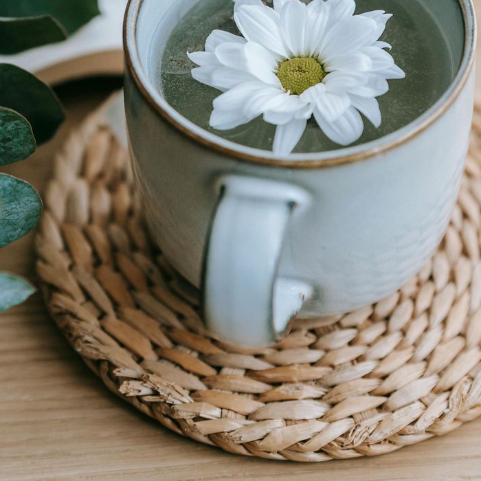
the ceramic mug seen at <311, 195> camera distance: 33.6cm
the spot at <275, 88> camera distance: 35.2cm
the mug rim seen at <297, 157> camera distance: 33.1cm
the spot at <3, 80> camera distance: 40.2cm
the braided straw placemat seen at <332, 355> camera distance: 39.3cm
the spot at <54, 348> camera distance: 41.0cm
